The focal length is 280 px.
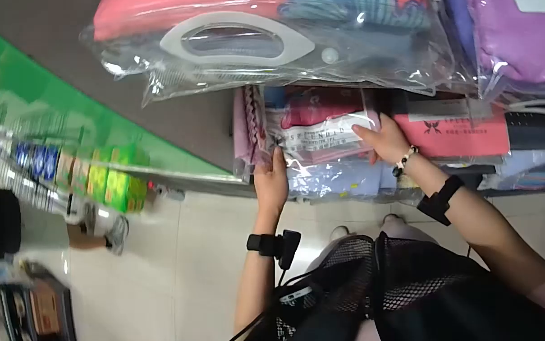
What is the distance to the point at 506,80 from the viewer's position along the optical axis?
6.25 inches

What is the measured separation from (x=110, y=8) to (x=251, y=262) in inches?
14.99

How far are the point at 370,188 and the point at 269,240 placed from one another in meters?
0.501

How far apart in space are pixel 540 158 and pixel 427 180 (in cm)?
70.5

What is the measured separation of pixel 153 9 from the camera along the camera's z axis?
6.41 inches

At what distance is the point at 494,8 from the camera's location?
14.1 centimetres

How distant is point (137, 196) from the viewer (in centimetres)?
128.5

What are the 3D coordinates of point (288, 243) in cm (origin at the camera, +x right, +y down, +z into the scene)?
(2.5, 12.6, 46.8)

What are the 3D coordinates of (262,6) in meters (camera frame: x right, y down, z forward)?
(-0.009, -0.098, 0.147)

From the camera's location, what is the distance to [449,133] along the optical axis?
18.07 inches

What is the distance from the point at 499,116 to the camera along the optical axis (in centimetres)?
43.0

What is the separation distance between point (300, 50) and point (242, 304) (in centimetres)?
37.1

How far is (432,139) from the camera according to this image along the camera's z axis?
1.533 feet

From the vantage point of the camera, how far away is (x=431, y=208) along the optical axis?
390mm

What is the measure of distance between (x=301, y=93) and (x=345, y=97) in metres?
0.093

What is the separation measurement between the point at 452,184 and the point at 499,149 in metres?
0.233

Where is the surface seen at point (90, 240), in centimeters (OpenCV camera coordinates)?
(-103.7, 42.2, 129.2)

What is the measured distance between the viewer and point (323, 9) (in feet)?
0.470
